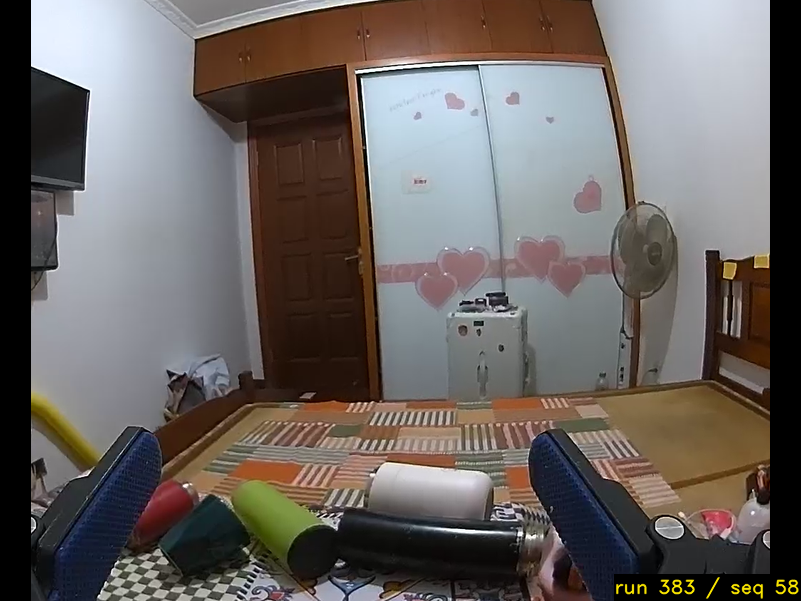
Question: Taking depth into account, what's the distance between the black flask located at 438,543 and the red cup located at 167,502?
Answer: 34 centimeters

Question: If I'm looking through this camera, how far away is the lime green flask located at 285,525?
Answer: 40 centimeters

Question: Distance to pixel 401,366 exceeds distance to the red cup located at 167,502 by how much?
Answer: 200 centimeters

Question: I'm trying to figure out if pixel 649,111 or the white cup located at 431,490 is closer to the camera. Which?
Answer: the white cup located at 431,490

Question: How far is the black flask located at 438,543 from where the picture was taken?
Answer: 38 centimeters

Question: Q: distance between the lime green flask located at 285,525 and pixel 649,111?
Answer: 237 centimeters

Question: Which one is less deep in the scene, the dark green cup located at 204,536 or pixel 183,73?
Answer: the dark green cup located at 204,536

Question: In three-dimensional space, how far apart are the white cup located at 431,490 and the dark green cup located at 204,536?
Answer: 25 centimeters

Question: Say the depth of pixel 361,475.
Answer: 103 centimeters

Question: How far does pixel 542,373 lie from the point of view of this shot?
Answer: 237 centimeters

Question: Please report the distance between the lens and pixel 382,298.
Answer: 245 centimeters

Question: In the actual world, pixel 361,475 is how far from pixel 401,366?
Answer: 143 centimeters

